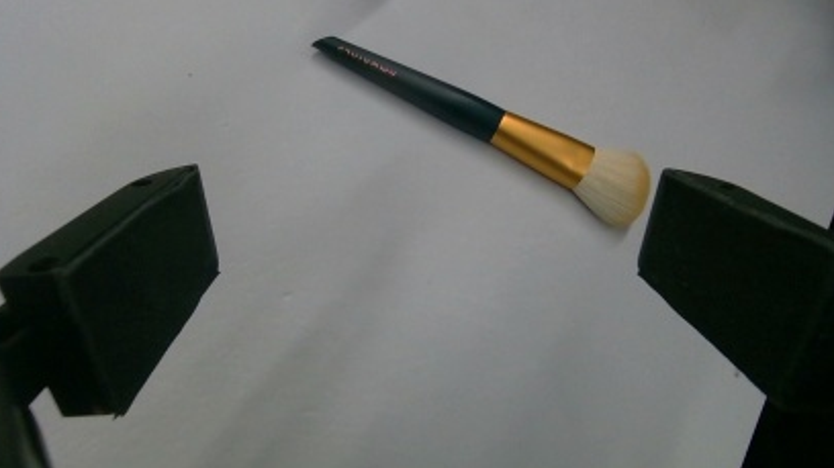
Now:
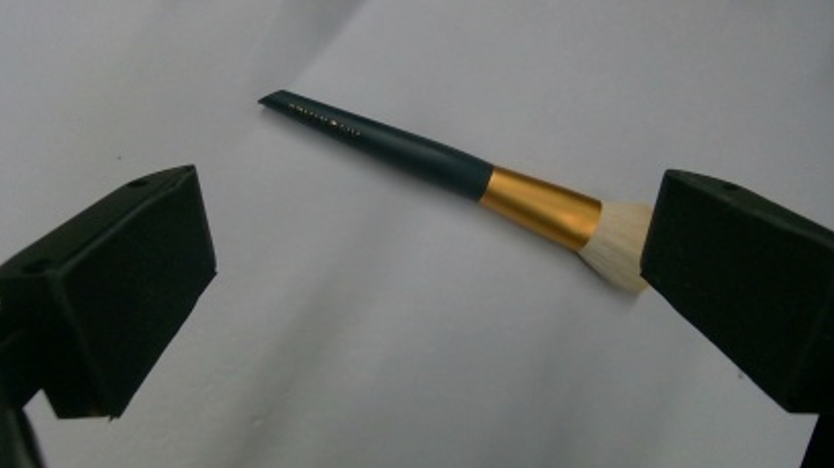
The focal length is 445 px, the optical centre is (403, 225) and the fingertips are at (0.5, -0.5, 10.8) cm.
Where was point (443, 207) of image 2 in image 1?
[459, 146]
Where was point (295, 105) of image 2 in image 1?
[343, 47]
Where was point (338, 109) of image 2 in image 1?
[379, 55]
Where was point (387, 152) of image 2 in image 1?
[417, 93]
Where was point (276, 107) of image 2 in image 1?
[327, 49]
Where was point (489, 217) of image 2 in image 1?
[498, 156]
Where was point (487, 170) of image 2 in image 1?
[499, 114]
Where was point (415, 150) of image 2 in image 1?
[441, 93]
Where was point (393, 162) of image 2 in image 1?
[421, 102]
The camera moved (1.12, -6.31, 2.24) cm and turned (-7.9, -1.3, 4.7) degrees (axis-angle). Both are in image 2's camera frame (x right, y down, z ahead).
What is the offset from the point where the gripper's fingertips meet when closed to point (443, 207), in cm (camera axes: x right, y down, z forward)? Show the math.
In image 1: (459, 146)
Lens distortion: small
Without the rotation = (459, 146) rotated by (7.9, 1.3, -4.7) degrees = (462, 75)
Parallax in y = 75 − 207 = -132 px
Pixels from centre = 75 − 225 = -150 px
Depth = (focal length × move down − pixels from centre × move ahead) ÷ parallax = (445 × (-6.31) − (-150) × 2.24) ÷ (-132) = (-2807.95 − (-336)) ÷ (-132) = -2471.95 ÷ (-132) = 18.7 cm
Right of the camera = (x − centre x) × depth ÷ focal length = (443 − 403) × 18.7 ÷ 445 = 1.7 cm
Down from the camera = (y − centre y) × depth ÷ focal length = (207 − 225) × 18.7 ÷ 445 = -0.8 cm
From the fingertips = (right, down, depth) − fingertips = (1.7, -0.8, 18.7) − (0.5, -0.5, 10.8) = (1.2, -0.3, 7.9) cm
Between the fingers? no
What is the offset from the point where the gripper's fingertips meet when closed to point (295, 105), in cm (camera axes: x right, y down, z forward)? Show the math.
In image 1: (343, 47)
Lens distortion: small
Without the rotation = (343, 47) rotated by (7.9, 1.3, -4.7) degrees = (332, -22)
Parallax in y = -22 − 105 = -127 px
Pixels from centre = -22 − 225 = -247 px
Depth = (focal length × move down − pixels from centre × move ahead) ÷ parallax = (445 × (-6.31) − (-247) × 2.24) ÷ (-127) = (-2807.95 − (-553.28)) ÷ (-127) = -2254.67 ÷ (-127) = 17.8 cm
Right of the camera = (x − centre x) × depth ÷ focal length = (295 − 403) × 17.8 ÷ 445 = -4.3 cm
Down from the camera = (y − centre y) × depth ÷ focal length = (105 − 225) × 17.8 ÷ 445 = -4.8 cm
From the fingertips = (right, down, depth) − fingertips = (-4.3, -4.8, 17.8) − (0.5, -0.5, 10.8) = (-4.8, -4.3, 7.0) cm
Between the fingers? no
